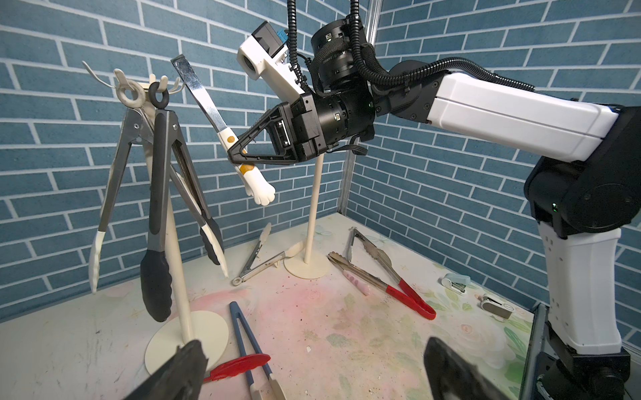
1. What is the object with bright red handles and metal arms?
It is a pair of tongs.
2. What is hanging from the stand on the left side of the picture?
Pairs of tongs
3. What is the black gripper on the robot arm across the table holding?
It is holding a utensil with a long flat metal blade and a white and orange paw-like end.
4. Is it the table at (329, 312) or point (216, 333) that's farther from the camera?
the table at (329, 312)
